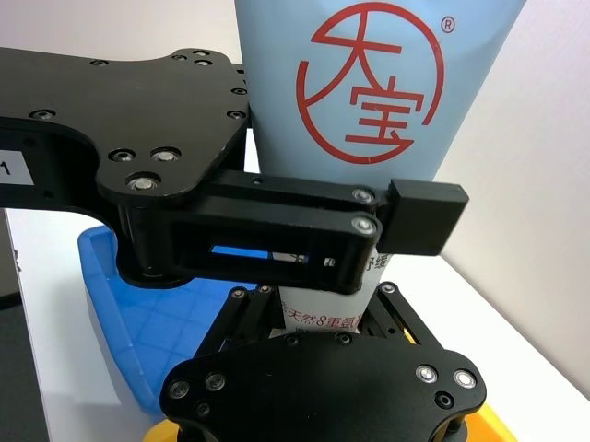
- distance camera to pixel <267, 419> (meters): 0.098
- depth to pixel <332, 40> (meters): 0.078
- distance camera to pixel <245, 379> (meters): 0.107
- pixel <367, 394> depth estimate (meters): 0.102
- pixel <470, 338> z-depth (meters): 0.426
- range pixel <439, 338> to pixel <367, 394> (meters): 0.357
